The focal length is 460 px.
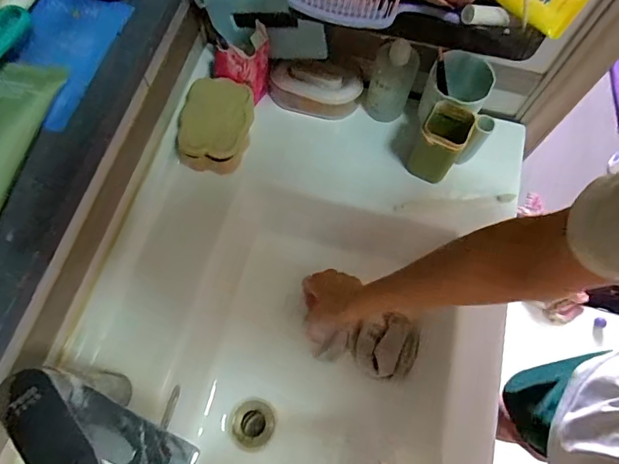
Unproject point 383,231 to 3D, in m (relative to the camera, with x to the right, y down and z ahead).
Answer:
(0.106, -0.002, 0.654)

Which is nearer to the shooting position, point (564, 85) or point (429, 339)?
point (564, 85)

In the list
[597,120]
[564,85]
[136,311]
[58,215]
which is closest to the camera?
[58,215]

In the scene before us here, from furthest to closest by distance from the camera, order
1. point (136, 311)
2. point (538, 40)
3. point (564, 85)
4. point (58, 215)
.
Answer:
1. point (136, 311)
2. point (564, 85)
3. point (538, 40)
4. point (58, 215)

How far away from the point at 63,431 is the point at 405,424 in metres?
0.494

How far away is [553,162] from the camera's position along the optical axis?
4.996 ft

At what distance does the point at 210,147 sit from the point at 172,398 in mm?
306

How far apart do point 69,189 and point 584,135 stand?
5.294ft

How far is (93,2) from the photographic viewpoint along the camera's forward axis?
300 millimetres

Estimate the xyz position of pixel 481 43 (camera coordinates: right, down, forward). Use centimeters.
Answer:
(16.9, -18.5, 43.6)

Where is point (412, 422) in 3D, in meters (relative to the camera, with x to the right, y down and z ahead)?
(0.155, 0.285, 0.708)

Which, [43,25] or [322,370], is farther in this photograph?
[322,370]

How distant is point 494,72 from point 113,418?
57.4 centimetres

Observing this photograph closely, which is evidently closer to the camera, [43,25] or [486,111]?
[43,25]

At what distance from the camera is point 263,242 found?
70.5 centimetres

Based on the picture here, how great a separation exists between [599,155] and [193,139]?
1.426m

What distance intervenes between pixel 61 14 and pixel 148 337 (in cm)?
48.0

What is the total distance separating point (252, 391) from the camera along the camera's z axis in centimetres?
69.9

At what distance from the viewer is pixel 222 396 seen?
685mm

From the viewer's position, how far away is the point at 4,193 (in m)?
0.249

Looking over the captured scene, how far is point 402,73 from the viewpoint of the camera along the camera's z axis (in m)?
0.574

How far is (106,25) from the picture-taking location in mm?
288

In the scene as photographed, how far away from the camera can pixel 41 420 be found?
1.201ft
